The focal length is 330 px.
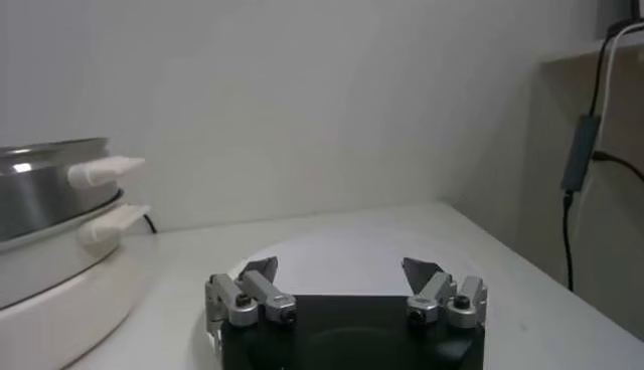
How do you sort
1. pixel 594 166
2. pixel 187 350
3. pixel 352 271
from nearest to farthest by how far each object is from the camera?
1. pixel 187 350
2. pixel 352 271
3. pixel 594 166

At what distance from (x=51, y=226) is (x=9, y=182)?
50 millimetres

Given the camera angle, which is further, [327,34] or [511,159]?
[511,159]

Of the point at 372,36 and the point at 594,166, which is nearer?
the point at 372,36

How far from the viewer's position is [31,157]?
0.30m

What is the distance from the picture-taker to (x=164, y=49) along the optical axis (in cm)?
63.2

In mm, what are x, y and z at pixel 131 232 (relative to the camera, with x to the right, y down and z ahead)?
(-421, 100, 708)

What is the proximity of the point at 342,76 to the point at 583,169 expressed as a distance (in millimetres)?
456

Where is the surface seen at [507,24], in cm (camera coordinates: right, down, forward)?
(36.7, -32.6, 65.8)

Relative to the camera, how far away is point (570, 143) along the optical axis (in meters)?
0.73

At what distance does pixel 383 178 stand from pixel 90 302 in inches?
21.47

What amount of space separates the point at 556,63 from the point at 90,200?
2.789 feet

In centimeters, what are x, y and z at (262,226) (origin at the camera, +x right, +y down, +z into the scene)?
(-13.2, 8.3, 68.3)

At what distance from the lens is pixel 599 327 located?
31.8 cm

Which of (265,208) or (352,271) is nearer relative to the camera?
(352,271)

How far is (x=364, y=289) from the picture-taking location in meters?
0.42

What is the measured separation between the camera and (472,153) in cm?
71.7

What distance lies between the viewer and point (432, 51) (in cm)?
66.0

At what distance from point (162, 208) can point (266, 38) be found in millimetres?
412

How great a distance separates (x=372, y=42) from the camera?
64.7cm

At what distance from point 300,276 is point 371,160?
13.02 inches

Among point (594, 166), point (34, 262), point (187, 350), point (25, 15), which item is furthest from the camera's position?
point (594, 166)

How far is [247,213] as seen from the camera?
28.12 inches
